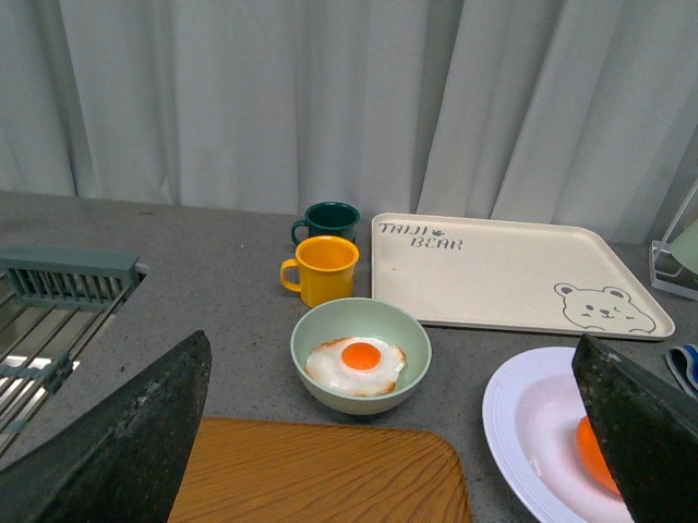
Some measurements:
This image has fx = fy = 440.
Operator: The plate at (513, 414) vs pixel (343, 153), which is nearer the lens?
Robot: plate at (513, 414)
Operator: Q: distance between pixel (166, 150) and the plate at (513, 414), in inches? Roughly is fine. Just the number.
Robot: 26
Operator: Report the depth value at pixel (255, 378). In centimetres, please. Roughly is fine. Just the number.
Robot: 45
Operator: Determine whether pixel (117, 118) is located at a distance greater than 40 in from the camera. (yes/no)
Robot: no
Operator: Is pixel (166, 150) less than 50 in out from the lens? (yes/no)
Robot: yes
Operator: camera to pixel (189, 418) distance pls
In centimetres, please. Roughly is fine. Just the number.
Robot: 9
